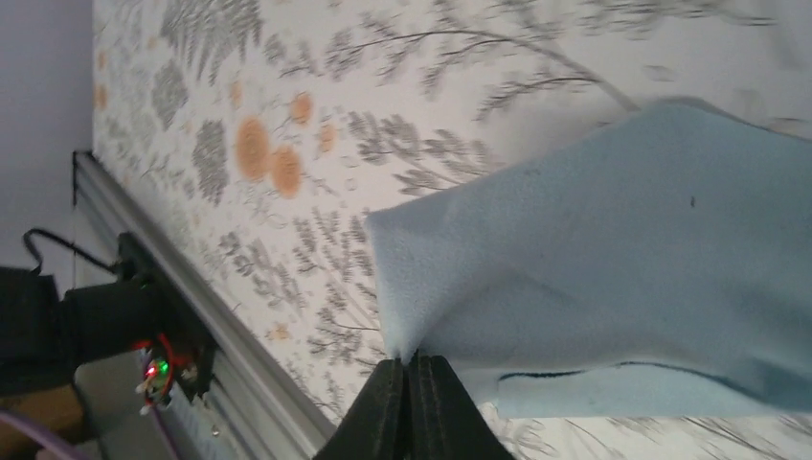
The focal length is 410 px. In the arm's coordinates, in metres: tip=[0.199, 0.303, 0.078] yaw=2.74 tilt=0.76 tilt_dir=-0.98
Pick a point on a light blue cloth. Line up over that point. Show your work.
Light blue cloth: pixel (598, 275)
Spot straight below the gripper: (460, 357)
Error right in the picture: about 0.024 m
Error up in the picture: about 0.019 m
Picture right, in the arm's axes = (cos(yaw), sin(yaw)) = (cos(2.74), sin(2.74)) = (-0.920, 0.391)
Picture up, in the arm's axes = (-sin(yaw), cos(yaw)) = (-0.391, -0.920)
Move = error right * picture right + error up * picture up = 0.024 * (-0.920, 0.391) + 0.019 * (-0.391, -0.920) = (-0.030, -0.008) m
New position = tip + move = (0.199, 0.303) + (-0.030, -0.008) = (0.169, 0.295) m
Length of the move = sqrt((-0.030)^2 + (-0.008)^2) = 0.031 m
Lined up to begin with (within 0.02 m)? 0.031 >= 0.02, so no
